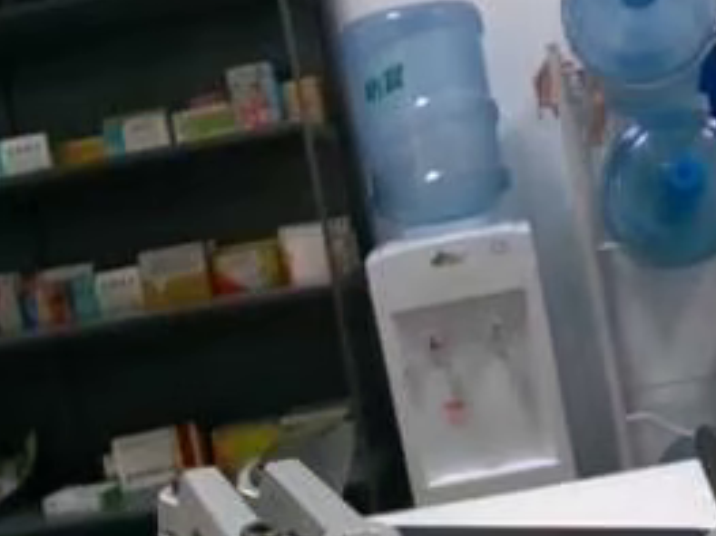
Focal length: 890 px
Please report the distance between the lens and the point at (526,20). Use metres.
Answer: I'd say 1.856 m.
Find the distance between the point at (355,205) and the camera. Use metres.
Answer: The point at (355,205) sits about 1.955 m away.
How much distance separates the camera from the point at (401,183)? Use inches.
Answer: It's roughly 65.1 in from the lens.
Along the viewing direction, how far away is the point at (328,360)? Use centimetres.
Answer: It's 200.2 cm away.
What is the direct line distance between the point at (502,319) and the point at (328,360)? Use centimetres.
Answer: Roughly 55.0 cm in a straight line.
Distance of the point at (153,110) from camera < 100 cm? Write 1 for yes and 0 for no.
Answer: 0
